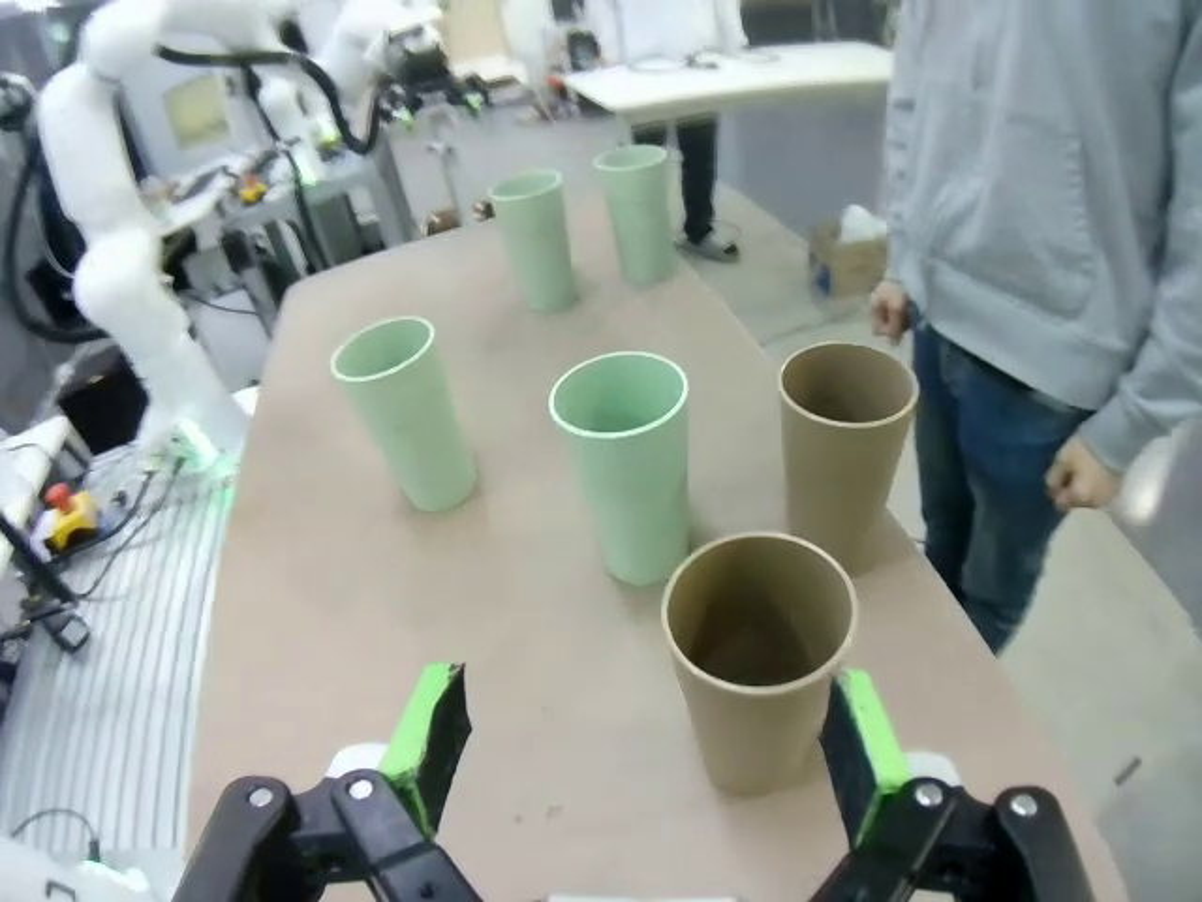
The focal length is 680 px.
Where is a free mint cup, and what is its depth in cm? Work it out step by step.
Position in the image: (620, 404)
Edge pixels: (618, 354), (618, 579)
Apparent span = 579 - 354 = 225 px
Physical span ~ 16.4 cm
Depth = focal length * physical span / apparent span = 680 * 16.4 / 225 = 49.6 cm
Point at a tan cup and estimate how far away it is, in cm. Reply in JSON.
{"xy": [849, 395], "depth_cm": 46.2}
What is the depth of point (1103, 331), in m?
0.491
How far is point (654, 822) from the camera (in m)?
0.363
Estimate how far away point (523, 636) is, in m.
0.498
